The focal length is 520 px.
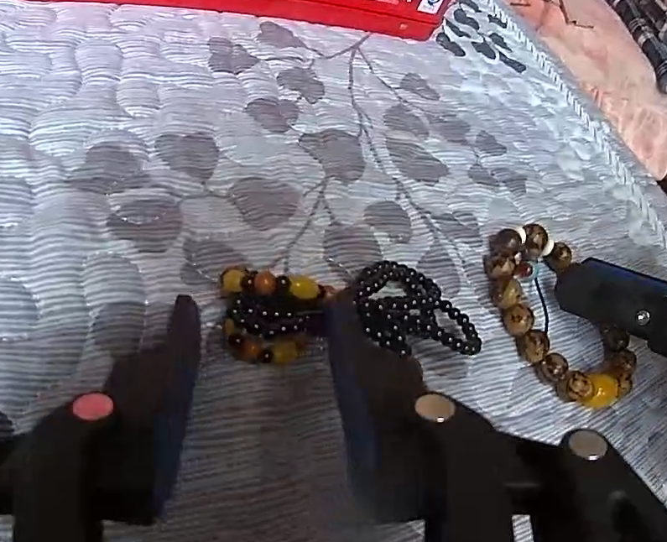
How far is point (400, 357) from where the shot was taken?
3.92 inches

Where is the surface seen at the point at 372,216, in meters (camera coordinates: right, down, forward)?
(0.014, -0.019, 0.183)

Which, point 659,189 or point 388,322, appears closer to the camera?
point 388,322

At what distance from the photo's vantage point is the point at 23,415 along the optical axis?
0.325 feet

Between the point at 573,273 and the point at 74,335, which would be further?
the point at 573,273

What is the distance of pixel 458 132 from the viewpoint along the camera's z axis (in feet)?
0.79

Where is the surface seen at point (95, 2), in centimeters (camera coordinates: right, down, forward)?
(-10.4, -11.7, 18.8)

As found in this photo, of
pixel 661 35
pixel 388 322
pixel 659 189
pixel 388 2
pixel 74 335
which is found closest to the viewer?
pixel 74 335

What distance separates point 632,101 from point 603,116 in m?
0.76

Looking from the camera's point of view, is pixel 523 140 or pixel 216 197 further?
pixel 523 140

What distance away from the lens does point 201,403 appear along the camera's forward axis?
122 mm

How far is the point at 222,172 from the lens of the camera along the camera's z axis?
16.6 cm

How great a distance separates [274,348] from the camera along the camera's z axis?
5.29 inches

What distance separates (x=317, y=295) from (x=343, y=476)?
5.0 centimetres

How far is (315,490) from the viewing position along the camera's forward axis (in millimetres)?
120

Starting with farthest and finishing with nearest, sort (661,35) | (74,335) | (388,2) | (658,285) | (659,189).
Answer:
(661,35), (659,189), (388,2), (658,285), (74,335)

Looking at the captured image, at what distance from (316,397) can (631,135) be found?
1.14 m

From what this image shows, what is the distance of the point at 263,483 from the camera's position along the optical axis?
116 millimetres

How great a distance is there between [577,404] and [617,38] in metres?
1.00

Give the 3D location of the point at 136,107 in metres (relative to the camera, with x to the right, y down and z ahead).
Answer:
(-0.069, -0.056, 0.165)

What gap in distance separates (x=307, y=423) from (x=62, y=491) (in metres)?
0.08

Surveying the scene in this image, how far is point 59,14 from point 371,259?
0.16 metres

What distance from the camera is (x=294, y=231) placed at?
0.537 feet
